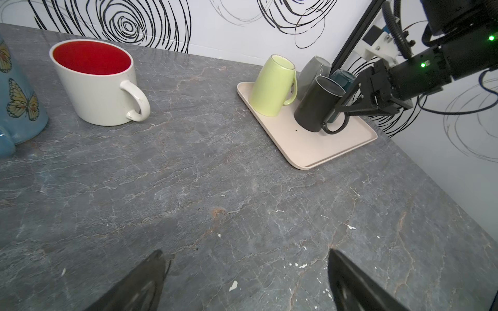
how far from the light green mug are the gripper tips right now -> The straight-line distance between the gripper tips and the light green mug is 33.8 cm.
